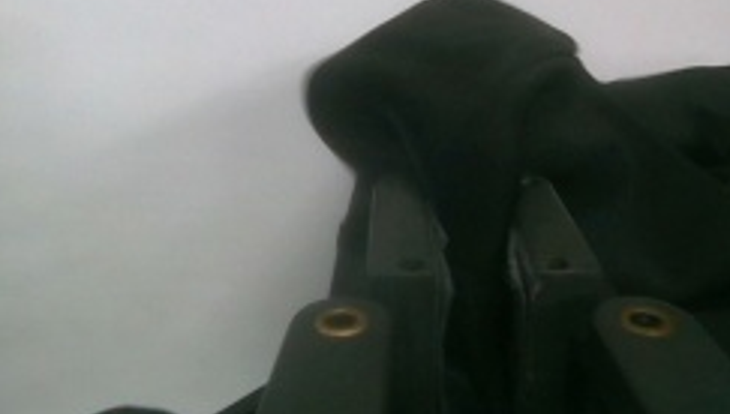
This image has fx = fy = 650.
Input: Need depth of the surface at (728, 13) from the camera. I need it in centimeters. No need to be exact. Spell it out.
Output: thirty centimetres
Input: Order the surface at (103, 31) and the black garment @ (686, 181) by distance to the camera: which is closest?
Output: the black garment @ (686, 181)
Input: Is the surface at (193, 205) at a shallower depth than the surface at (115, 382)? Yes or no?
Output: no
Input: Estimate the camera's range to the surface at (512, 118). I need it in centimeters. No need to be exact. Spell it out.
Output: eleven centimetres
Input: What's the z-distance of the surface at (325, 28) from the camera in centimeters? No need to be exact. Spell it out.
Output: twenty-four centimetres
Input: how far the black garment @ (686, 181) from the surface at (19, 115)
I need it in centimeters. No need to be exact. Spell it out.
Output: nineteen centimetres
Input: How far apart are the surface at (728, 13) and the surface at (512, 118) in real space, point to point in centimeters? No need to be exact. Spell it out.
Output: twenty-six centimetres
